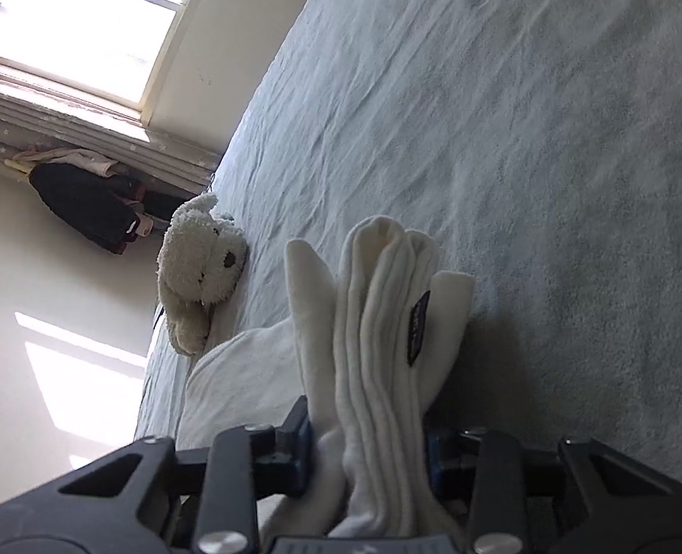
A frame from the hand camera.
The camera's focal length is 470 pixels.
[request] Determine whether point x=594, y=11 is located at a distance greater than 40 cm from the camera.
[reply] nope
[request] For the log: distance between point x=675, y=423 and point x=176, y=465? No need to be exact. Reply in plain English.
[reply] 11 cm or so.
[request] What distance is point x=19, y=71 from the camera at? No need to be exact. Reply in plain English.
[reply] I'd estimate 214 cm.
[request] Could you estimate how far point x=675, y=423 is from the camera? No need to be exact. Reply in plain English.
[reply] 9 cm, roughly.
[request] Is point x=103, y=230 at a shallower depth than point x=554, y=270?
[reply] nope
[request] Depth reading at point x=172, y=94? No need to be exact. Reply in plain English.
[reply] 234 cm, roughly.
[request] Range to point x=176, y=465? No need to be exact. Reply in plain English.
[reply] About 8 cm.
